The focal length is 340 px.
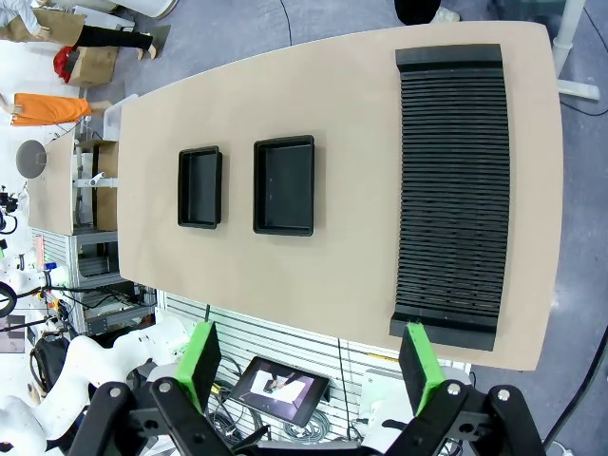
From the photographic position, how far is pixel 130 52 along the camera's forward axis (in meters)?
2.419

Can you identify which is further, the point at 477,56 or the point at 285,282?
the point at 285,282

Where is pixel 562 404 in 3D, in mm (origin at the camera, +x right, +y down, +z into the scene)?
(1186, 763, 1085)

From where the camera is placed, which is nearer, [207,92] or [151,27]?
[207,92]

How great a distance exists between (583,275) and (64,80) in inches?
162.05

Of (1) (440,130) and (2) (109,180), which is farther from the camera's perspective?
(2) (109,180)

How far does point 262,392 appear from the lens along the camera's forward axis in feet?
2.737

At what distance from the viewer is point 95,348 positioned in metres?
0.831

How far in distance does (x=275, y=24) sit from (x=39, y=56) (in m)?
2.754

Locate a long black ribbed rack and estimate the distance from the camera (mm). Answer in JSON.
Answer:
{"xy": [451, 185], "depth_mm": 498}

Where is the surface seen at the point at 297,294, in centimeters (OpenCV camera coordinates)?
(-1.1, 11.6, 68.9)

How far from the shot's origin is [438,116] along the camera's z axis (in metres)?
0.495

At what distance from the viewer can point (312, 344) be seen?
33.07 inches

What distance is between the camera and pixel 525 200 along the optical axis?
0.453m

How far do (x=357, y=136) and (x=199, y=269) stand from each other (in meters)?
0.512

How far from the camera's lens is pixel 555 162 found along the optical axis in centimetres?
42.2

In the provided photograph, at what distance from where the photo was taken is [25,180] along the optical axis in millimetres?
2459

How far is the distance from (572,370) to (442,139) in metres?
1.338
